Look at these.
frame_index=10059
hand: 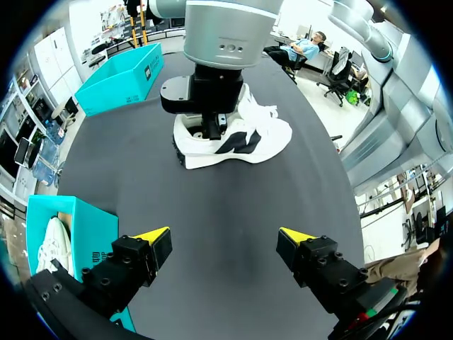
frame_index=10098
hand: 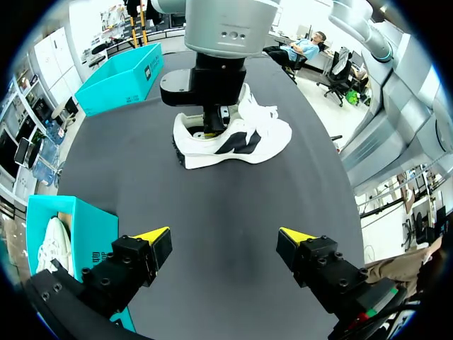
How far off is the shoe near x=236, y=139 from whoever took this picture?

29.0 centimetres

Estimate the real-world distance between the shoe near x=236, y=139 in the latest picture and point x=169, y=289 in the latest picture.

33.4 centimetres

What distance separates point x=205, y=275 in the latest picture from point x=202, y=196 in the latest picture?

16.3 centimetres

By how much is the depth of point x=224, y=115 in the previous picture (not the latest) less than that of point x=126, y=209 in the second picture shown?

5.4 centimetres

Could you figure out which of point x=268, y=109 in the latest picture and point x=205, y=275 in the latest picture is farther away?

point x=268, y=109 in the latest picture

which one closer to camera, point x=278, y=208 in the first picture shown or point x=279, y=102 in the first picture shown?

point x=278, y=208 in the first picture shown

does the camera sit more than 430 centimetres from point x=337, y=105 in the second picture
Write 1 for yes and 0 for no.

0

